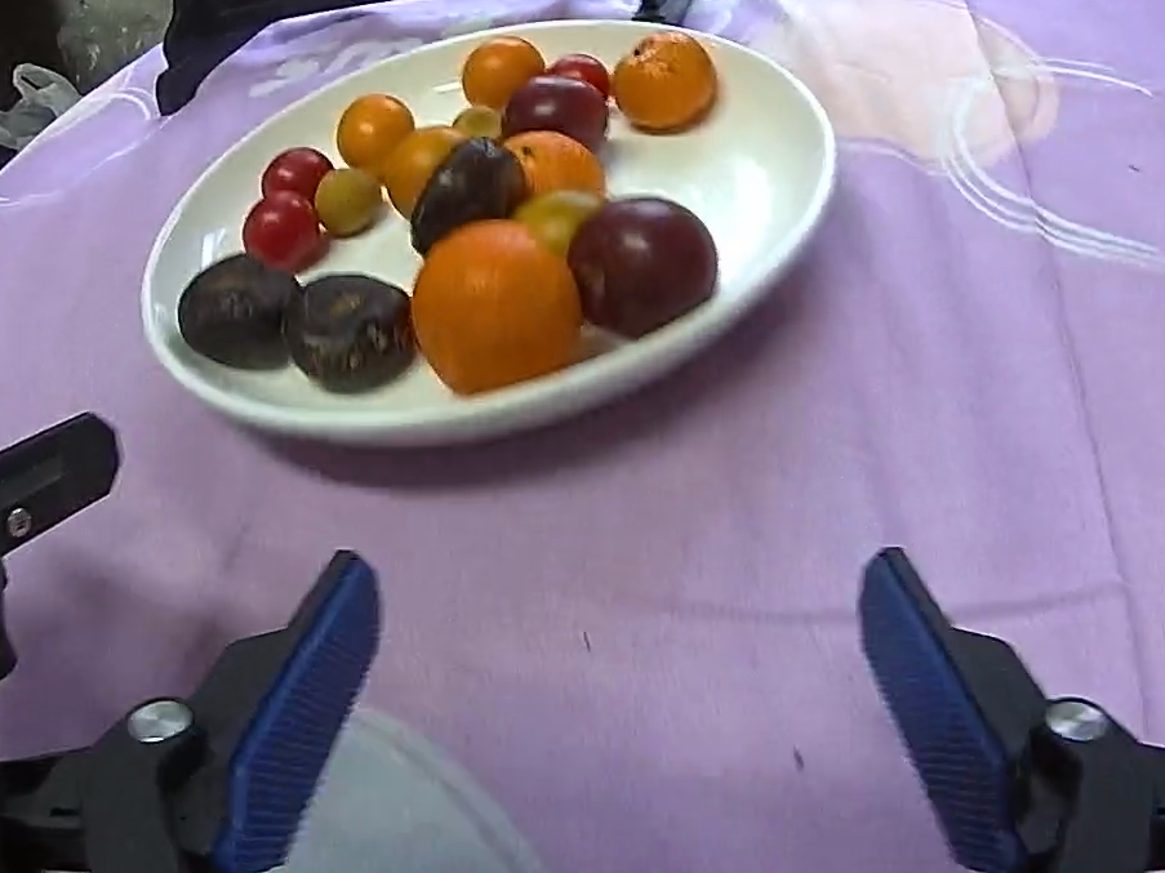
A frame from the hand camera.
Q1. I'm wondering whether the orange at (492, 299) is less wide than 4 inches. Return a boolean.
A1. True

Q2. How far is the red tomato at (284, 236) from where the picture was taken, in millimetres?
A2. 278

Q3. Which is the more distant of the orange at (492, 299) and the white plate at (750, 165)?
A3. white plate

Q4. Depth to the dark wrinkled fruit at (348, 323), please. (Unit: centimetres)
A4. 22.6

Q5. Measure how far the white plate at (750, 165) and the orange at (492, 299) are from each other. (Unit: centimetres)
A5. 14.6

